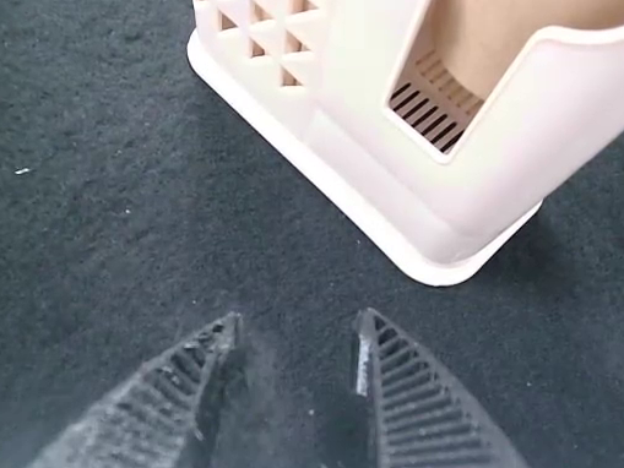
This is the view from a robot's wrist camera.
Q1. Which is closer: the surface at [390, 240], the surface at [227, 451]? Reply in plain English.
A1. The surface at [227, 451], by the look of it.

Q2. What's the depth of the surface at [482, 228] in this frame? Round it. Reply in plain English.
A2. Depth: 17 centimetres.

Q3. Work out how far the surface at [411, 369] is from the camera's viewpoint. Round it. Reply in plain English.
A3. Looks like 11 centimetres.

Q4. How far away from the viewer does the surface at [546, 369] sit? Round it. Reply in plain English.
A4. Somewhere near 18 centimetres.

Q5. What's the distance from my viewpoint to the surface at [374, 69]? Round it. Reply in plain English.
A5. Roughly 15 centimetres.

Q6. Say the depth of the surface at [586, 308]. Round it. Reply in plain English.
A6. Depth: 20 centimetres.

Q7. Compute the norm of the vector from the surface at [374, 69] to the surface at [482, 228]. Round it. Reply in plain English.
A7. I'd say 6 centimetres.

